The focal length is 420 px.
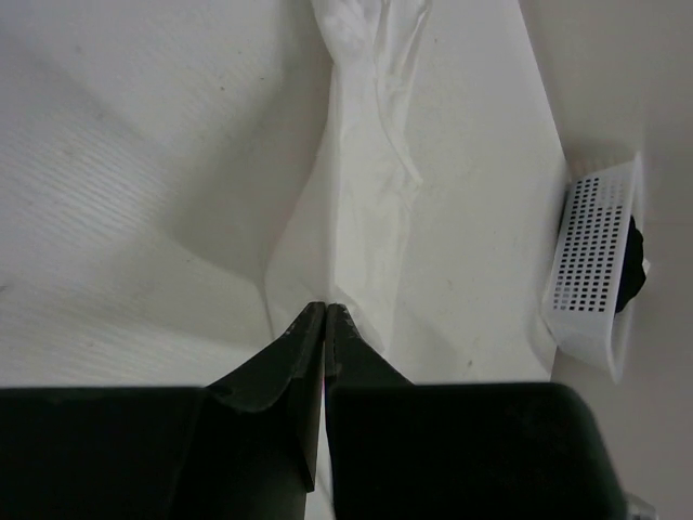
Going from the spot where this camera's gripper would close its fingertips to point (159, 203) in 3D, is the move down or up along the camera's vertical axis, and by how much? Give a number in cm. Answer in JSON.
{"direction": "up", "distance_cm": 4.6}

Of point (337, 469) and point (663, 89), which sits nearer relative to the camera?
point (337, 469)

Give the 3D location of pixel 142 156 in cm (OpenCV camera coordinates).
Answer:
(-8.9, -5.0, 19.0)

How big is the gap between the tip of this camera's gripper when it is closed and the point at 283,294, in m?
0.111

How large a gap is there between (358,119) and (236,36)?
4.07 inches

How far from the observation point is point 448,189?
0.413 meters

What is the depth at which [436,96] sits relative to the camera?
0.383 meters

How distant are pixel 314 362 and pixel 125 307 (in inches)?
5.31

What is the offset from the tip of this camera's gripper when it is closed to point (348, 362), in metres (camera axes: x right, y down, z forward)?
(0.007, 0.004, -0.059)

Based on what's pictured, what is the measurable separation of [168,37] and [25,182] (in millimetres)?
92

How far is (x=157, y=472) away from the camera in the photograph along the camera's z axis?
1.19 inches

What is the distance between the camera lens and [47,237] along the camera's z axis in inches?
6.50

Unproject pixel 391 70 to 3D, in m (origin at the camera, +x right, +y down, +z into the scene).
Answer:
(0.040, -0.149, 0.321)

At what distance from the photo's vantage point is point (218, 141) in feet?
0.718

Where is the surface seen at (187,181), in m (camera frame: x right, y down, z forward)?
(-0.074, -0.042, 0.208)

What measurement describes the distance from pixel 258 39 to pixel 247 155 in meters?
0.065

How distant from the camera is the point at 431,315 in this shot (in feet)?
1.334

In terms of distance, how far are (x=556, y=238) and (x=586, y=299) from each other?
0.426 feet

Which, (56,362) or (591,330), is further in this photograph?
(591,330)

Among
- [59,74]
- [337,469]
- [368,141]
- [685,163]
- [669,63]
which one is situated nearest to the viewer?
[337,469]

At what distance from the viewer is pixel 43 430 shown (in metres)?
0.032

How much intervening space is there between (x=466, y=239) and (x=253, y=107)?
0.290m

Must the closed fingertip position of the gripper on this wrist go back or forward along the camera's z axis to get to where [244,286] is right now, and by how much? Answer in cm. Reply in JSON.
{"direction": "forward", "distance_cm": 8.9}

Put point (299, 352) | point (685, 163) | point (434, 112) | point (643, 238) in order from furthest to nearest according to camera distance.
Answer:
point (643, 238), point (685, 163), point (434, 112), point (299, 352)

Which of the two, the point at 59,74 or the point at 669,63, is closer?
the point at 59,74

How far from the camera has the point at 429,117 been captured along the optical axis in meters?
0.376

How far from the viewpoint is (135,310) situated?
19.4 cm
